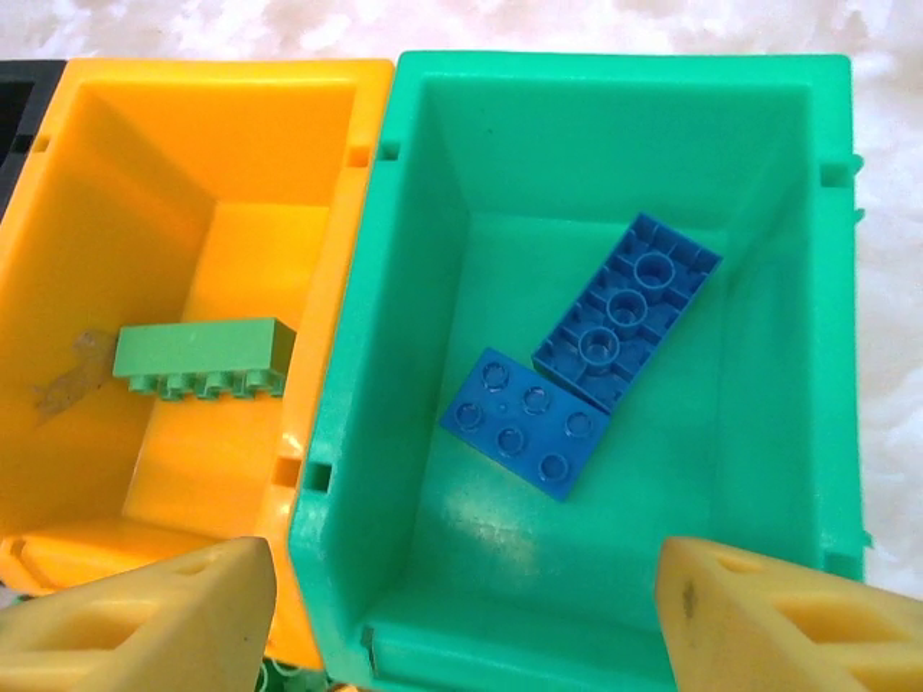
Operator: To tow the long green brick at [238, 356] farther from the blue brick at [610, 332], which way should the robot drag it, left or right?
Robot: left
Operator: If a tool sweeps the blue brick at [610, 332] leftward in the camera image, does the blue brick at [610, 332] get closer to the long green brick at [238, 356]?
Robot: yes
